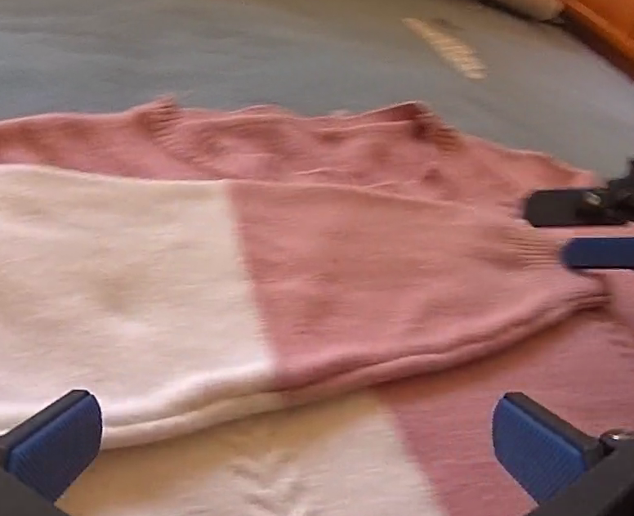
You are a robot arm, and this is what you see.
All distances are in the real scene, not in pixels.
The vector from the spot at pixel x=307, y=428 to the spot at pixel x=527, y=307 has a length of six inches.
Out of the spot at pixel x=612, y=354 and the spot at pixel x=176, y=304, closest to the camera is the spot at pixel x=176, y=304.
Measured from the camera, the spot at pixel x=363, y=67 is nineteen inches away.
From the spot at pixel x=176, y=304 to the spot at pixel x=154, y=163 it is four inches.
